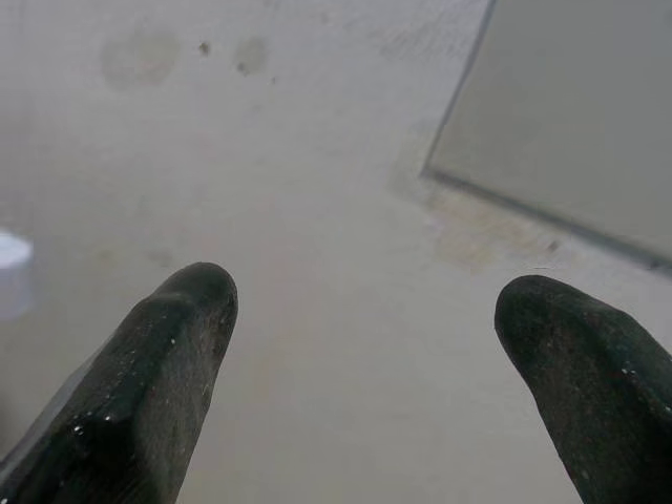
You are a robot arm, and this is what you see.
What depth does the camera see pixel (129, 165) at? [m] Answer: 0.343 metres.
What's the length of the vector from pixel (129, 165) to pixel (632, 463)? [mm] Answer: 366 millimetres.
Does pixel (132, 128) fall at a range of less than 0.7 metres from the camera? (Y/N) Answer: Y.
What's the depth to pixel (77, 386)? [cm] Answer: 5.9 centimetres.
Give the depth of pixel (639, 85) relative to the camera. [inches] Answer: 8.2 inches.
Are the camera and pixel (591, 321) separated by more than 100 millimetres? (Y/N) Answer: N.
